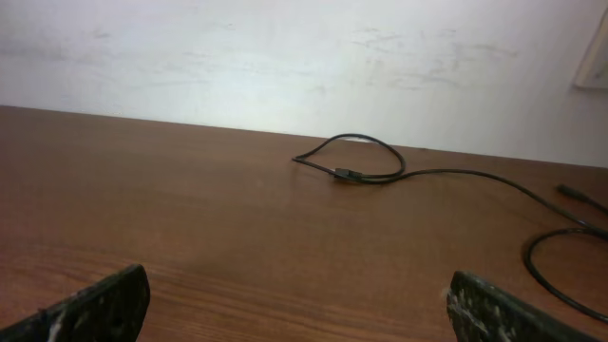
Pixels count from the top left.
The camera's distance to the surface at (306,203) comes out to forty-three centimetres.
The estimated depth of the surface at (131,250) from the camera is thirty-four centimetres.
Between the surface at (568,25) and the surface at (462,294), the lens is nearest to the surface at (462,294).
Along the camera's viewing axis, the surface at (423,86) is fifty-five centimetres out.
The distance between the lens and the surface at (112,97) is sixty-eight centimetres.
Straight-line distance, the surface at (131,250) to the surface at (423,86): fifty-two centimetres.
